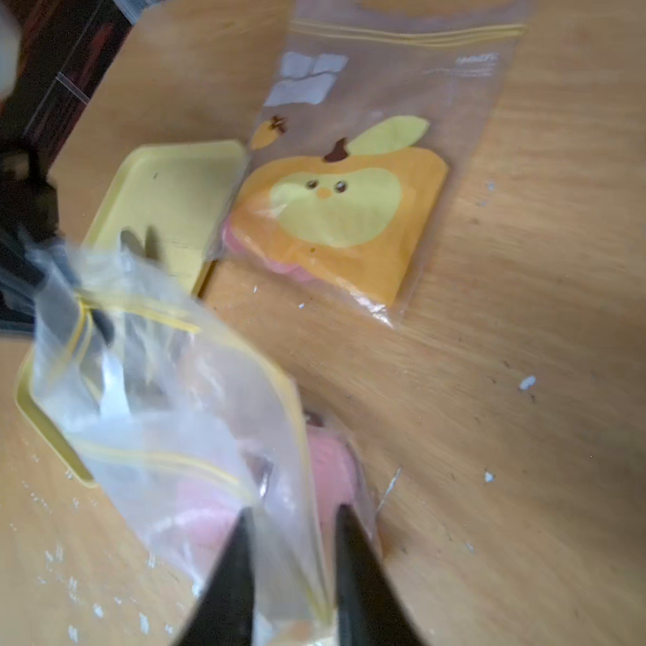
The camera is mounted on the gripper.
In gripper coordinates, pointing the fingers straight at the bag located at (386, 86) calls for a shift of 7.0 cm right and 11.2 cm up.
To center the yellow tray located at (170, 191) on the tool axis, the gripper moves 12.7 cm left and 3.0 cm up.
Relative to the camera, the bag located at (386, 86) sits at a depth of 26.4 cm.
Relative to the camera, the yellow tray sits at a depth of 38.4 cm.
